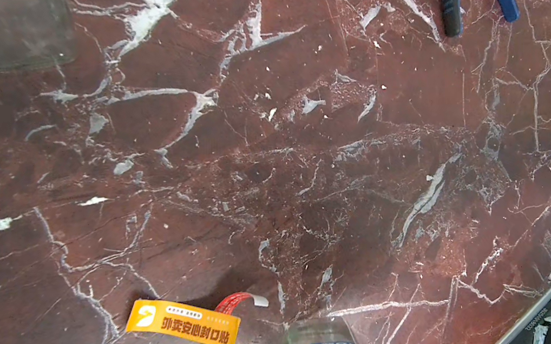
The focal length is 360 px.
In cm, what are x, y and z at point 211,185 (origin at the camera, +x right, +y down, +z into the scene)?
(-4.7, 1.0, 29.0)

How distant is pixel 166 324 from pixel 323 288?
0.13m

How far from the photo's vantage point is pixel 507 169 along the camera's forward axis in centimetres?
41.3

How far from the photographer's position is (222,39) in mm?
304

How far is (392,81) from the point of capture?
14.21 inches

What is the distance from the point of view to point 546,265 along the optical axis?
423 millimetres

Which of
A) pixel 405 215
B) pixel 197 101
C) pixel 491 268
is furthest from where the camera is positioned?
pixel 491 268

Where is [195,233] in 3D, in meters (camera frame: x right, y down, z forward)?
(-0.058, 0.044, 0.282)

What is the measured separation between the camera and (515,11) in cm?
42.2

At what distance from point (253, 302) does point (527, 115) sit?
409mm

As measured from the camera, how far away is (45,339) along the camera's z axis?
0.805 feet

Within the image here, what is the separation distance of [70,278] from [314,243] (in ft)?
0.58

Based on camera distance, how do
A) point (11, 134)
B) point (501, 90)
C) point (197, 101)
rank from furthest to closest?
1. point (501, 90)
2. point (197, 101)
3. point (11, 134)

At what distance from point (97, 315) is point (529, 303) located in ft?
1.50

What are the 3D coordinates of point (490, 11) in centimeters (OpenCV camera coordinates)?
(26.8, -18.7, 42.6)

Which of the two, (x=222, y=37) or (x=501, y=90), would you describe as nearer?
(x=222, y=37)

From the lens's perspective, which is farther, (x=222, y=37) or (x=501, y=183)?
(x=501, y=183)

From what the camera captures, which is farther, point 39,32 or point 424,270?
point 424,270

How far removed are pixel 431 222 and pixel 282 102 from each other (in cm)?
19.4

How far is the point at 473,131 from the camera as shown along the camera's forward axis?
1.303 feet

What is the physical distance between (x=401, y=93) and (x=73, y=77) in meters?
0.28

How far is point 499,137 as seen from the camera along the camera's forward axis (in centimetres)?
41.3

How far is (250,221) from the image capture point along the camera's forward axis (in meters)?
0.30
